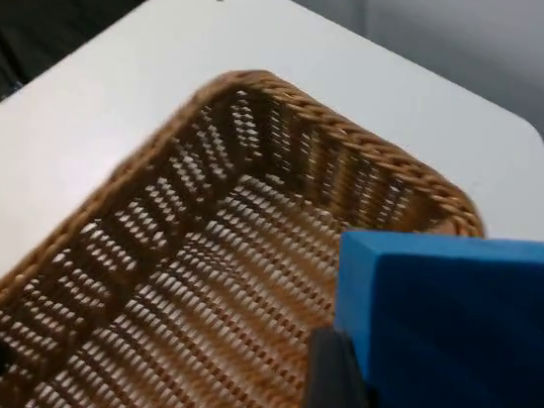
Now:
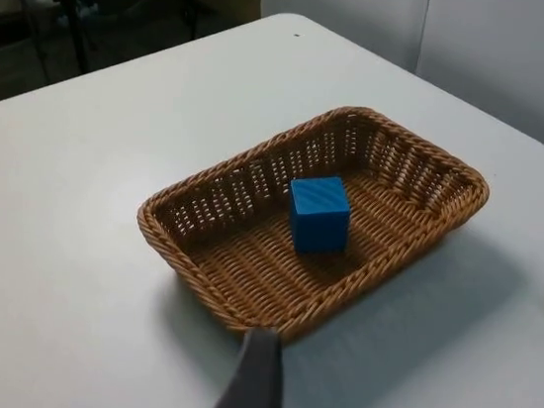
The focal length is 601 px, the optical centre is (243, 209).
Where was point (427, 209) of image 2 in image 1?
hidden
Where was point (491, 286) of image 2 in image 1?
hidden
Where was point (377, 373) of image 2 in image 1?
out of view
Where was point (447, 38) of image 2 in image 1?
out of view
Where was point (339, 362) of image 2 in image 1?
out of view
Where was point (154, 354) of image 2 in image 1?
out of view
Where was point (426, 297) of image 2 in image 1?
hidden
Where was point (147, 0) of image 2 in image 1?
out of view
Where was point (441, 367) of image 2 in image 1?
out of view
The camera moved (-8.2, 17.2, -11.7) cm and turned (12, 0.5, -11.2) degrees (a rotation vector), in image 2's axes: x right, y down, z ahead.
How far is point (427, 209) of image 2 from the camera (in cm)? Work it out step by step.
In image 1: hidden, so can't triangulate
Estimated depth ≈ 62.5 cm
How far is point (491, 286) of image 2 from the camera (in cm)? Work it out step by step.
In image 1: hidden, so can't triangulate
Estimated depth ≈ 56.4 cm
